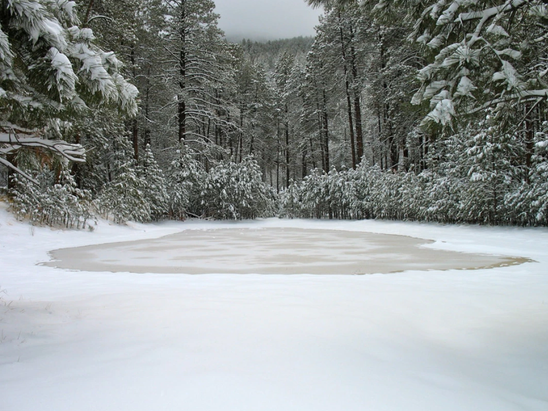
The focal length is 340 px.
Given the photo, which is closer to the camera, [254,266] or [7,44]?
[7,44]

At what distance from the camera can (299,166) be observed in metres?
37.2

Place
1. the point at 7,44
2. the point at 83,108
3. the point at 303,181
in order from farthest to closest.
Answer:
the point at 303,181 → the point at 83,108 → the point at 7,44

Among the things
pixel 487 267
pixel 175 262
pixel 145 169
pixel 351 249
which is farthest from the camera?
pixel 145 169

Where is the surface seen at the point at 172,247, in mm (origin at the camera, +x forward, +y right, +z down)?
(8964, -2642, 1104)

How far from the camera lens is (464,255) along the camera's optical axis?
7090 millimetres

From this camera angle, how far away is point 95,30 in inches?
514

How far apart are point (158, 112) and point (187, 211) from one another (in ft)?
19.8

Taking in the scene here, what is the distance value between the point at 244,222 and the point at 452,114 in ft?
56.6

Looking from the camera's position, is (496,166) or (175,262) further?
(496,166)

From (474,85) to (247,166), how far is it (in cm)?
1790

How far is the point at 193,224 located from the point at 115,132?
585 cm

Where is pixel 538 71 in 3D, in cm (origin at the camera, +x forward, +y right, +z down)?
(335, 259, -130)

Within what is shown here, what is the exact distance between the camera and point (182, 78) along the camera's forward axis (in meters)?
19.6

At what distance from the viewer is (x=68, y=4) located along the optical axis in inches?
125

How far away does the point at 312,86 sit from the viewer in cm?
2674

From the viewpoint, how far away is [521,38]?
12.1 ft

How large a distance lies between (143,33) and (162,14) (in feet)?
6.93

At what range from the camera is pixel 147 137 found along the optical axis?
22797 millimetres

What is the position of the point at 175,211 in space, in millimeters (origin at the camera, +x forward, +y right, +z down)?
(18802, -5365, 344)

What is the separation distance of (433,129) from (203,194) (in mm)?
17447

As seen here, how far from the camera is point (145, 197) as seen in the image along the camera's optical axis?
16.9 m

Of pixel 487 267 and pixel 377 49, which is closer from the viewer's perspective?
pixel 487 267
